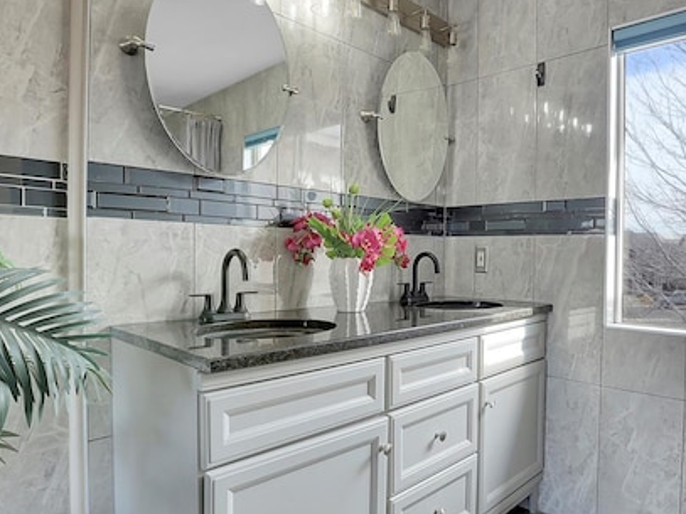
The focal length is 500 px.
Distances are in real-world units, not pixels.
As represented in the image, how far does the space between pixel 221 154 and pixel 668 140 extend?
1.69 meters

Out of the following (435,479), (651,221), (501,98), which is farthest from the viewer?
(501,98)

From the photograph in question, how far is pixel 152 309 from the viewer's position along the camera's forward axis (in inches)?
62.0

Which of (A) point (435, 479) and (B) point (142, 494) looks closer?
(B) point (142, 494)

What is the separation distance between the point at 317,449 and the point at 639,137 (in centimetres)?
174

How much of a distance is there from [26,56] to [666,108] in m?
2.15

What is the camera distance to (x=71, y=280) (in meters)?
1.45

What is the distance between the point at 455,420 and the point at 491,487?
39 cm

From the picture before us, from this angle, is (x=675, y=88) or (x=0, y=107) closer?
(x=0, y=107)

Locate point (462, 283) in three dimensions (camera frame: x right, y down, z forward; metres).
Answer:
(0.61, 0.14, 2.47)

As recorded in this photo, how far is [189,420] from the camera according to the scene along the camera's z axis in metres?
1.13

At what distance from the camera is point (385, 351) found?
1.44m

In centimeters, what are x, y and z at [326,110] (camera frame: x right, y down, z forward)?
(-6, -59, 205)

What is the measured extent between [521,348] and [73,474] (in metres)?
1.57

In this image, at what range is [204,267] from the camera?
1.69 metres

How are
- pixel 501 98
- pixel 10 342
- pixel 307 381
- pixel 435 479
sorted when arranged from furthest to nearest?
pixel 501 98, pixel 435 479, pixel 307 381, pixel 10 342

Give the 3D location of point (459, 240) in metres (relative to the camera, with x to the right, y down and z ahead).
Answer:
(0.59, -0.08, 2.50)

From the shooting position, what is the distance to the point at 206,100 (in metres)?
1.66

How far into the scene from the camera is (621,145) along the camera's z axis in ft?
6.52

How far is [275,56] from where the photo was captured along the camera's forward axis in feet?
5.99

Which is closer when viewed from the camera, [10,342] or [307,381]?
[10,342]

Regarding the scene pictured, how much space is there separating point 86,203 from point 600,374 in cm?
193

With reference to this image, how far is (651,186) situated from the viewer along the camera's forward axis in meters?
1.92
